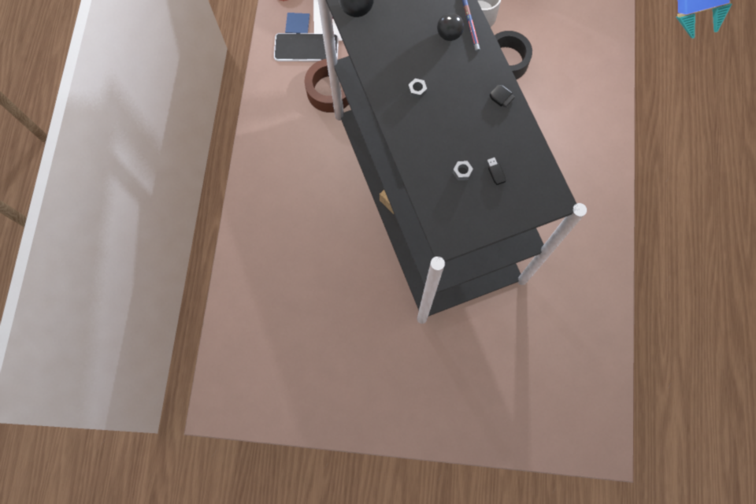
Say how far the ball seen at x=450, y=27 is from the nut seen at x=462, y=165. Reply in plain English. A straight line from the ball seen at x=450, y=27 to the nut seen at x=462, y=165 would be 0.22 meters long.
Compare the phone seen at x=301, y=47 with the nut seen at x=462, y=165: which one is closer to the camera? Reply in plain English. Measured from the camera, the closer of the phone seen at x=301, y=47 and the nut seen at x=462, y=165 is the nut.
How far is the tile seen at x=297, y=23 to the phone seen at x=301, y=47? Reply in plain English. The phone seen at x=301, y=47 lies at a distance from the tile seen at x=297, y=23 of about 0.07 meters.
